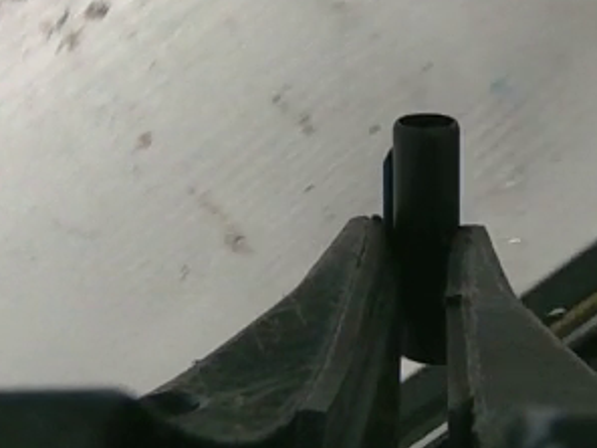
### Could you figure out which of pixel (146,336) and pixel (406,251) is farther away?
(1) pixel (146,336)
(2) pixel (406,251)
1

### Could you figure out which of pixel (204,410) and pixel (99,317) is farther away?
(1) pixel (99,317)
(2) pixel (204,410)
1

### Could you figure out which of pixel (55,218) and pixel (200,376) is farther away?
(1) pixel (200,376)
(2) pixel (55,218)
2

